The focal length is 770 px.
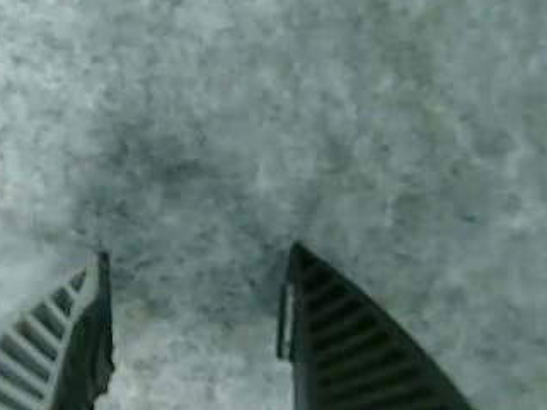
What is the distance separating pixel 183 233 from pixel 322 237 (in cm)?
2.1

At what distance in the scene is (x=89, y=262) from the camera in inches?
4.40

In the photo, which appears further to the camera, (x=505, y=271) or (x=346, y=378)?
(x=505, y=271)

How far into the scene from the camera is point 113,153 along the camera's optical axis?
111 mm

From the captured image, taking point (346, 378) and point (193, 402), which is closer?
point (346, 378)

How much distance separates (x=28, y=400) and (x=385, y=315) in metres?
0.048

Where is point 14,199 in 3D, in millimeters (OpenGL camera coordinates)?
(-38, 1, -111)

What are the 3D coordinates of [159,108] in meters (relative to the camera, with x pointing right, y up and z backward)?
(-0.016, 0.014, -0.110)

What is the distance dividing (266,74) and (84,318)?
43 millimetres

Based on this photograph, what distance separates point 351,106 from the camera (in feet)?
0.372

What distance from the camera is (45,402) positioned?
90 millimetres

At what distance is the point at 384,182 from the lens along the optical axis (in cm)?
11.7

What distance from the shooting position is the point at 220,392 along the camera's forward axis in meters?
0.124

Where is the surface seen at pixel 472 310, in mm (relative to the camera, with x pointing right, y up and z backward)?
(31, -16, -125)

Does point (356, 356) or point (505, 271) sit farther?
point (505, 271)

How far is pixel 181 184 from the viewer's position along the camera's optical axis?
0.113 metres

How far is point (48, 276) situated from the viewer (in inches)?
4.55

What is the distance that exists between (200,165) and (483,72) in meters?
0.043

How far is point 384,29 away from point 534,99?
0.081 feet

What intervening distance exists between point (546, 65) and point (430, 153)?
20 mm

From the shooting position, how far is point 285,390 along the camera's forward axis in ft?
0.412
